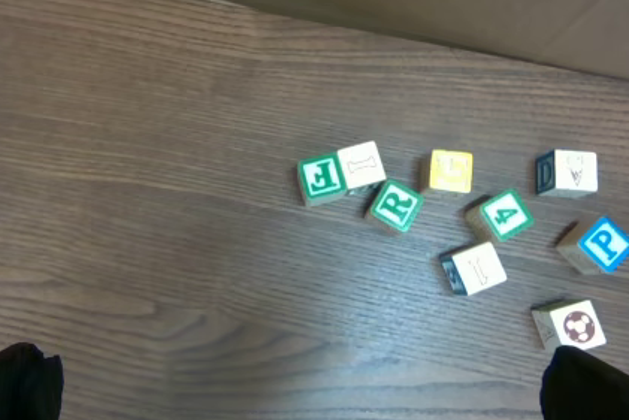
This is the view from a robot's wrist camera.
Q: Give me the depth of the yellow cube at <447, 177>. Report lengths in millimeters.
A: Seen from the camera, the yellow cube at <447, 177> lies at a depth of 355mm.
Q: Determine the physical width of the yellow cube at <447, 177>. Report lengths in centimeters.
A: The breadth of the yellow cube at <447, 177> is about 3.4cm.
